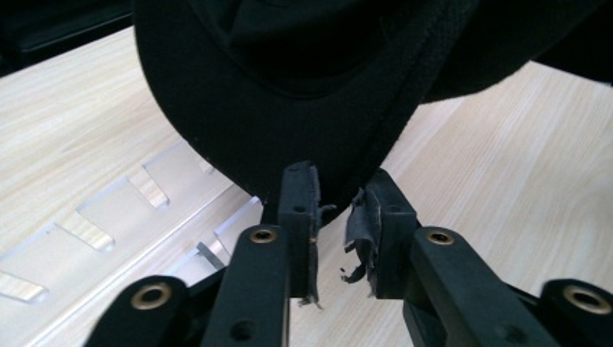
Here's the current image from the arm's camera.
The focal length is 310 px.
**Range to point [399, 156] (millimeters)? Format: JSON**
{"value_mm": 275}

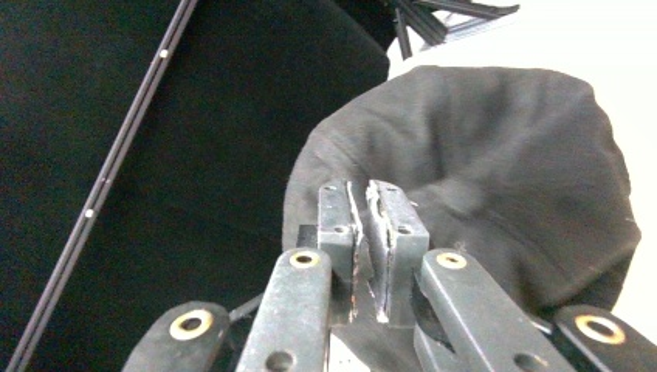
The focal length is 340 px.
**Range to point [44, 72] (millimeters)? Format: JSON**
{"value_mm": 911}

